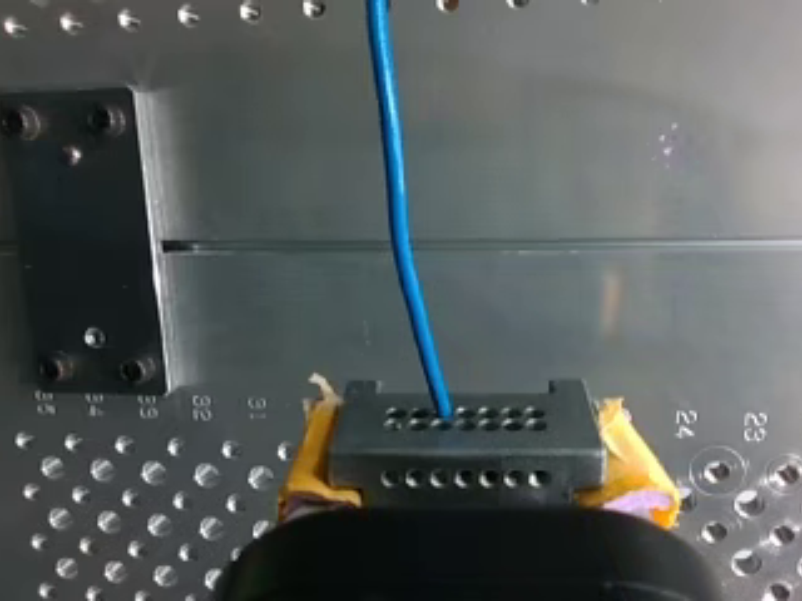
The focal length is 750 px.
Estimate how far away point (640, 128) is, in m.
0.217
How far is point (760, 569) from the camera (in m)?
0.239
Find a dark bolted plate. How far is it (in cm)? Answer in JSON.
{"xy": [81, 236], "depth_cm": 24.8}
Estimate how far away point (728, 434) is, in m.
0.232
